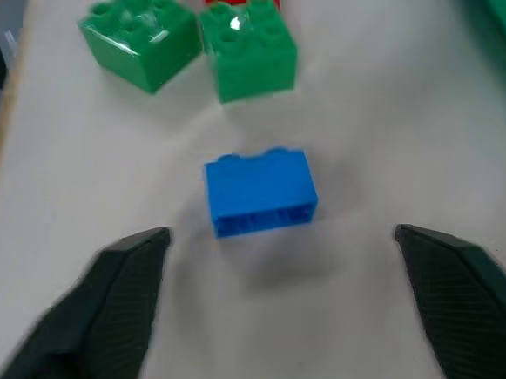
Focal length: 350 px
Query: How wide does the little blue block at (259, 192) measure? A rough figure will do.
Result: I'd put it at 3 cm.
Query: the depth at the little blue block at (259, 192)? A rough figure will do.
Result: That's 10 cm.
